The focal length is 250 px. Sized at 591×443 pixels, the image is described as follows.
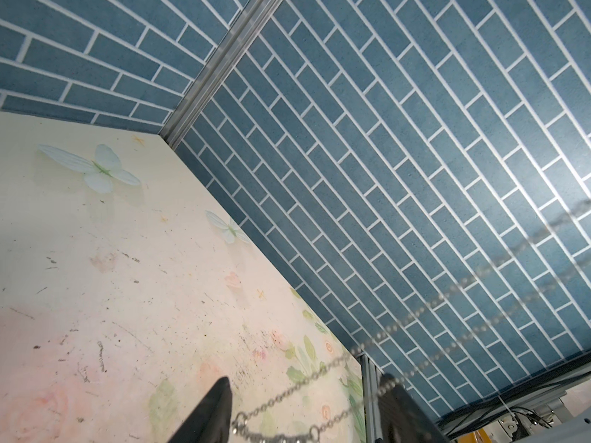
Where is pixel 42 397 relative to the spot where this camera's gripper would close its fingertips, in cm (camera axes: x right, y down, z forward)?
(-19.4, 6.7, 9.4)

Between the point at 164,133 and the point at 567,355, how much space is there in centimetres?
106.1

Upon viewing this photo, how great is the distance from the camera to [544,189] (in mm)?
491

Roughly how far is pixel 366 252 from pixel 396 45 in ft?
1.332

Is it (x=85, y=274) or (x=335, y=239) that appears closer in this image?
(x=85, y=274)

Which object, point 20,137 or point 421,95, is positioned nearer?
point 20,137

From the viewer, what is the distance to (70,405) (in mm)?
194

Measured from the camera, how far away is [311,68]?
0.537 m

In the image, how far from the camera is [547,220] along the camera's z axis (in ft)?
1.642

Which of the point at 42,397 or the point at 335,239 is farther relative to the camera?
the point at 335,239

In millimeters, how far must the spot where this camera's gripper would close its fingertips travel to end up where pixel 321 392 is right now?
403

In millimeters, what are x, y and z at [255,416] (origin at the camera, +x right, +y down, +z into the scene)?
(-50, 229, 300)

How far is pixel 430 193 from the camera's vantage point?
0.540 meters

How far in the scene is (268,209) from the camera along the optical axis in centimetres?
62.3

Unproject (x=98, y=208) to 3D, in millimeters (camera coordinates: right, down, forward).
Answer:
(-251, -15, 329)

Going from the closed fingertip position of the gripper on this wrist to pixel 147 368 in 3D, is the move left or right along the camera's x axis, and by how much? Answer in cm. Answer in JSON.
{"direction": "left", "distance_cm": 15.3}

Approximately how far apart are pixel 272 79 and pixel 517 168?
539 mm

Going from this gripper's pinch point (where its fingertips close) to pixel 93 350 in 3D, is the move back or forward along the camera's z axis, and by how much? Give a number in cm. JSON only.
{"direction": "forward", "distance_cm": 13.7}

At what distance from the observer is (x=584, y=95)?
44.9 centimetres

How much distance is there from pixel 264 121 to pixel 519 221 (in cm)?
59.3

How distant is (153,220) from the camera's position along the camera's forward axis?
388mm

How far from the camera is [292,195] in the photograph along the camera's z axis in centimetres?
60.2

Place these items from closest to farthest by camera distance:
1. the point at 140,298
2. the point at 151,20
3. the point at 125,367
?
the point at 125,367 → the point at 140,298 → the point at 151,20

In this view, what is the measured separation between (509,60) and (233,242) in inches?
24.40

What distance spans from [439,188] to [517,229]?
0.609 feet

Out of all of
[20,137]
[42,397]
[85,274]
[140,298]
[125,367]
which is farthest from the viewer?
[20,137]

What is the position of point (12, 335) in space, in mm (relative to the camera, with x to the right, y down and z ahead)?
(-221, 83, 198)
